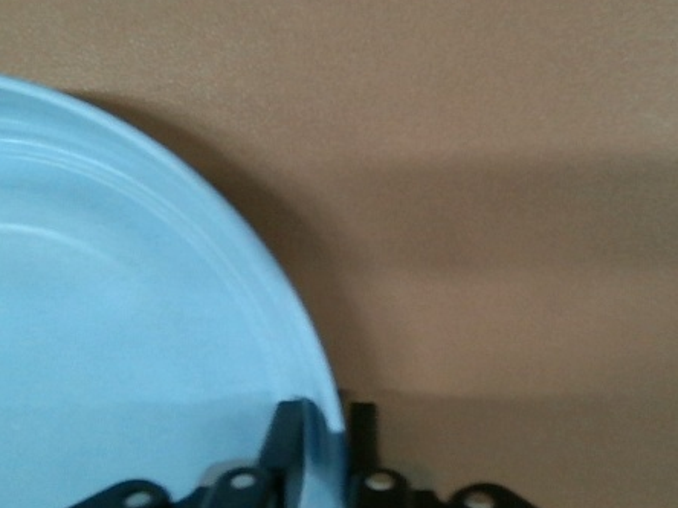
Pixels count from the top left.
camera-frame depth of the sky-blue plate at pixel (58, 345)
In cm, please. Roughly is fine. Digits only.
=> 16
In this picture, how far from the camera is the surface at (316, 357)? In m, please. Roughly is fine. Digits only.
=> 0.14
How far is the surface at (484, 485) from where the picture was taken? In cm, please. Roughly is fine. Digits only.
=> 12
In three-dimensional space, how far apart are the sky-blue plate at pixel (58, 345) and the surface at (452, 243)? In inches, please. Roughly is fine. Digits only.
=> 4
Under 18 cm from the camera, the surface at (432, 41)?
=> yes
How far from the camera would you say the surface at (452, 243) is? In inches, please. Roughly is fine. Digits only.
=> 6
